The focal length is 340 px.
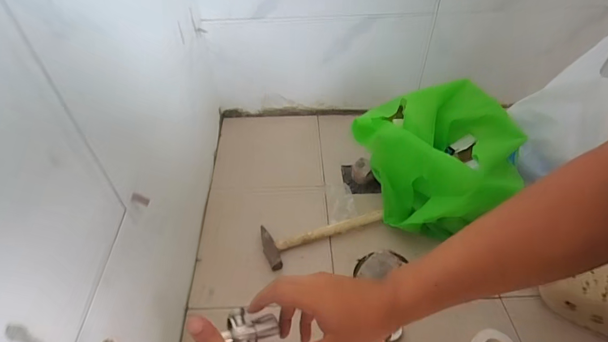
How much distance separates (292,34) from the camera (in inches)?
33.92

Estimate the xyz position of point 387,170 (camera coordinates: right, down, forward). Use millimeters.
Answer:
(161, -1, 659)

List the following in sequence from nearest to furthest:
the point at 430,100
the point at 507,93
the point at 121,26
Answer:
the point at 430,100, the point at 121,26, the point at 507,93

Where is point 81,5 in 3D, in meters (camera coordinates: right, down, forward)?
(-0.544, -0.405, 0.840)

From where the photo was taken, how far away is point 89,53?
898 millimetres

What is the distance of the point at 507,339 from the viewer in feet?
1.80

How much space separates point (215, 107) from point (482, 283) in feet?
2.85

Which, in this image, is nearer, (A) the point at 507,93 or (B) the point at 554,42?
(B) the point at 554,42

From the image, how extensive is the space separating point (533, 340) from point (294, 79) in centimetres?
78.4

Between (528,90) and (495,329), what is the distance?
730mm

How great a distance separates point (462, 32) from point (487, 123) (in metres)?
0.34

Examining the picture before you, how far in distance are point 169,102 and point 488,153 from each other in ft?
2.68

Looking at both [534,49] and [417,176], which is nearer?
[417,176]

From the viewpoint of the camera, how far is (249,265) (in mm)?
682

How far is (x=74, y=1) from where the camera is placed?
83.6 cm

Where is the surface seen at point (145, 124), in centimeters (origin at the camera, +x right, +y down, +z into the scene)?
(-45.1, -13.3, 97.7)

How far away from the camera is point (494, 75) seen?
969 millimetres

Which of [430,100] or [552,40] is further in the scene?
[552,40]

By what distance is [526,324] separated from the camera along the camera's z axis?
55.4cm

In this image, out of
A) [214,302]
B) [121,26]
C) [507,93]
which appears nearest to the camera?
[214,302]

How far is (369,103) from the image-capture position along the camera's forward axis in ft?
3.42

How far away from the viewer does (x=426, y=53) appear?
3.018 ft

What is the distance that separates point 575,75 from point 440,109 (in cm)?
26.2
